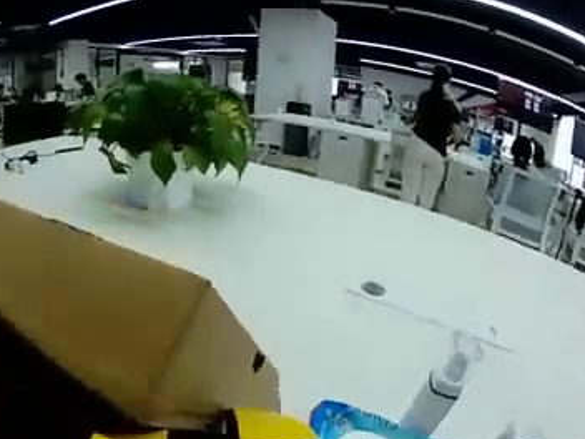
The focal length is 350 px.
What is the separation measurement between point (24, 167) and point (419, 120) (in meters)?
2.594

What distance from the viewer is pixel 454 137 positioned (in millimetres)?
2521

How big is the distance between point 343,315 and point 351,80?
6.640 m

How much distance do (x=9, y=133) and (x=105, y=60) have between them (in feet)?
13.231

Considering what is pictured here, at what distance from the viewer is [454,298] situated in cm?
53.9

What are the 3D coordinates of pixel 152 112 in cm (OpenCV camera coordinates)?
(-23.6, -19.4, 55.9)

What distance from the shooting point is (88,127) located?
1.884 feet

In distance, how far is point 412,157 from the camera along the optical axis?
2.699 meters

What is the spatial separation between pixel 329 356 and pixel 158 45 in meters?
6.628

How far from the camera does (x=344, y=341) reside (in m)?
0.397

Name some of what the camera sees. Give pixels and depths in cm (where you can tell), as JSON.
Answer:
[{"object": "lid", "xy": [85, 303]}, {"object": "shoe box", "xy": [27, 378]}, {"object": "white spray bottle", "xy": [442, 378], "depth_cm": 23.1}]

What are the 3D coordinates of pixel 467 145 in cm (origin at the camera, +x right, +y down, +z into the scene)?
(299.9, -126.1, 528.6)

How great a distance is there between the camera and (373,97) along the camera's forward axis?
17.209ft

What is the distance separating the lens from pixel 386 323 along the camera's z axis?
0.446m

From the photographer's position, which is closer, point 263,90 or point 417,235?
point 417,235

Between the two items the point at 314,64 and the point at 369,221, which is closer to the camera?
the point at 369,221

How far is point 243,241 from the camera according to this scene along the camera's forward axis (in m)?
0.605

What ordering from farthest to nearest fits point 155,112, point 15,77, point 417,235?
point 15,77 → point 417,235 → point 155,112
